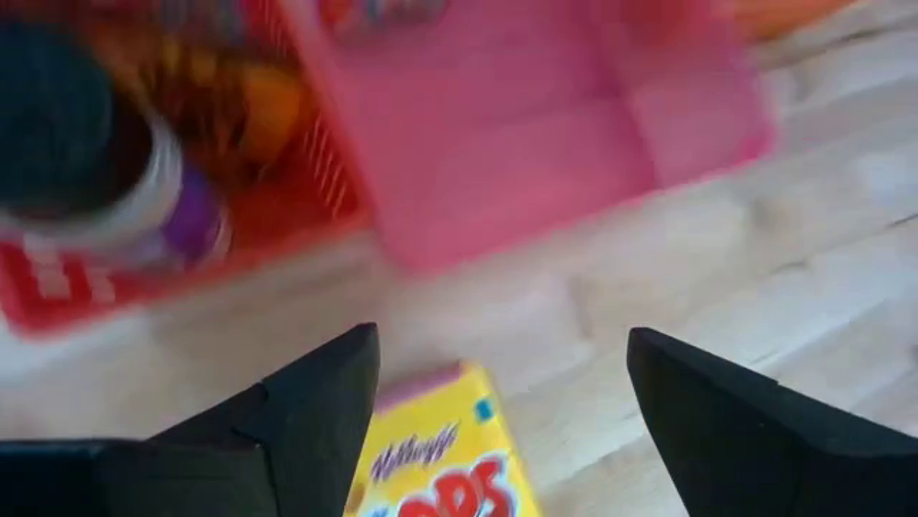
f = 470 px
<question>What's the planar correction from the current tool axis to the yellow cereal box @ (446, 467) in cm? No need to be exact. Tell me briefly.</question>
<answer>2 centimeters to the left and 7 centimeters down should do it.</answer>
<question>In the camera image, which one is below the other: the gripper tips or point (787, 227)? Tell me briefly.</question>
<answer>The gripper tips appear below point (787, 227) in the camera image.</answer>
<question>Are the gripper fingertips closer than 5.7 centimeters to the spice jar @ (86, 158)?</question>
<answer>No.</answer>
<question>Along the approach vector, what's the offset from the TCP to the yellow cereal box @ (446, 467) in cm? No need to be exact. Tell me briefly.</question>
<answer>4 centimeters ahead.</answer>
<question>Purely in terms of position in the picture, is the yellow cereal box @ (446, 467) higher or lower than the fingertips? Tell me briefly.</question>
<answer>The yellow cereal box @ (446, 467) is lower in the picture.</answer>
